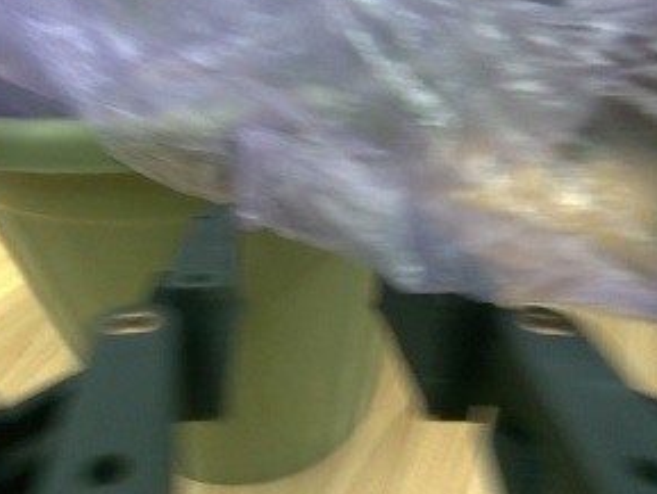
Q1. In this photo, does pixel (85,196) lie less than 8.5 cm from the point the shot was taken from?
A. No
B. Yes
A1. A.

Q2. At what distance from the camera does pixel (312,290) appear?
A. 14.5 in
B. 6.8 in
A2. B.

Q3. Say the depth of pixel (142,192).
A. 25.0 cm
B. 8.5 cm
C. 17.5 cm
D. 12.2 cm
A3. D.

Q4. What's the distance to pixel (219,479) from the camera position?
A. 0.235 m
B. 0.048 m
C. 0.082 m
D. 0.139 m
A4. A.

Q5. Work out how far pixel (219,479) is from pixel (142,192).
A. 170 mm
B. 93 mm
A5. A.

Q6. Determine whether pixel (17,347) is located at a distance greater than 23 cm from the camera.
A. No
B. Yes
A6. B.

